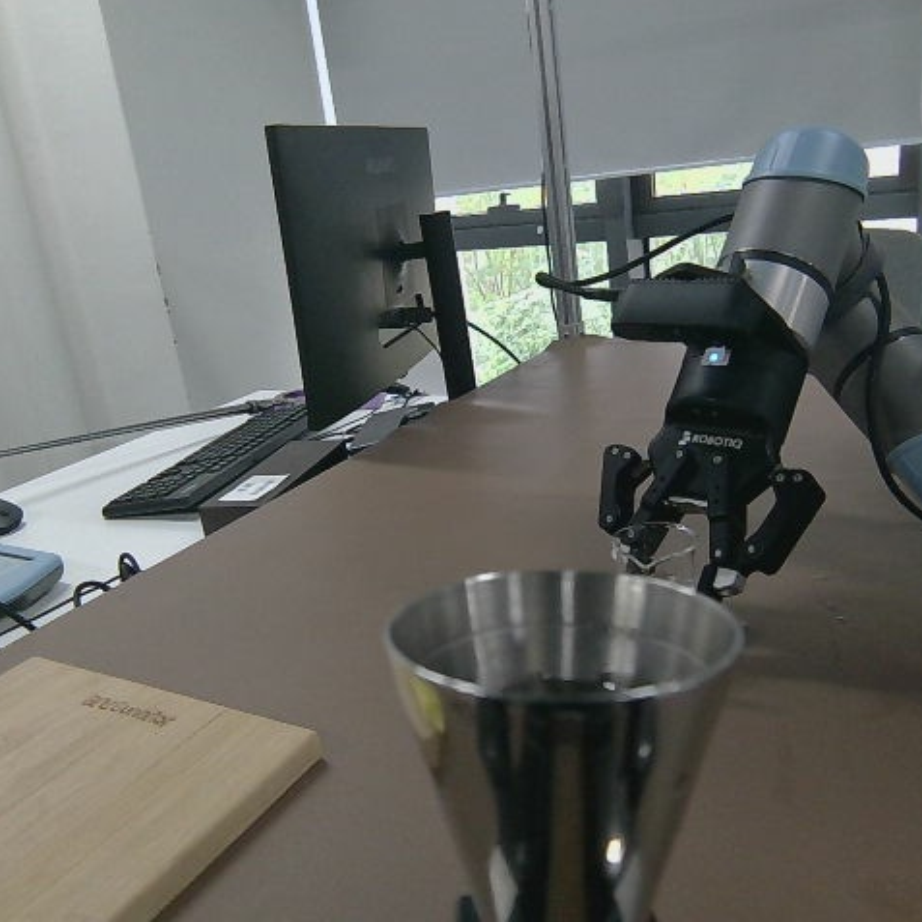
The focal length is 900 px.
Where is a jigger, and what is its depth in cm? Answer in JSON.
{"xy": [546, 797], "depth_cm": 13.3}
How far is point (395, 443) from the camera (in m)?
0.999
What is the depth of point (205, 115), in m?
2.406
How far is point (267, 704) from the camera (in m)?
0.530
